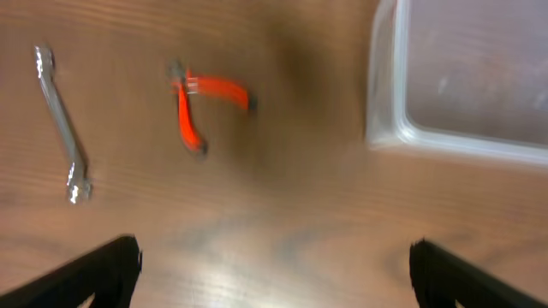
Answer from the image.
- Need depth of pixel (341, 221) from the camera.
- Approx. 29 cm.
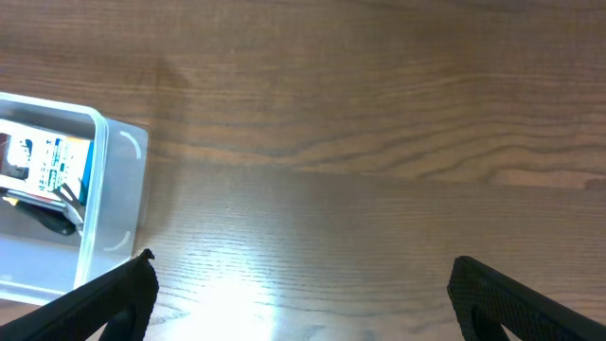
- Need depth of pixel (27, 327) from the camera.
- Approx. 6 cm.
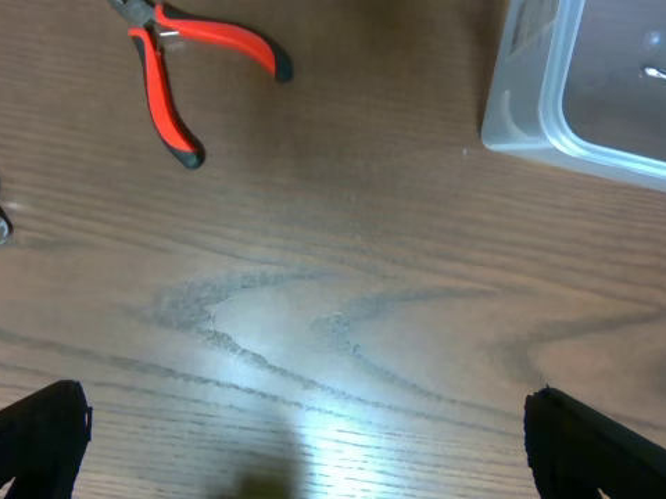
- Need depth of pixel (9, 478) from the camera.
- Approx. 7 cm.
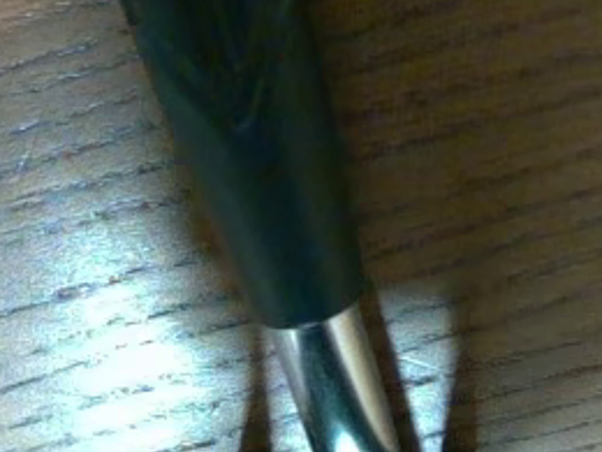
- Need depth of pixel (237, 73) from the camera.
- Approx. 6 cm.
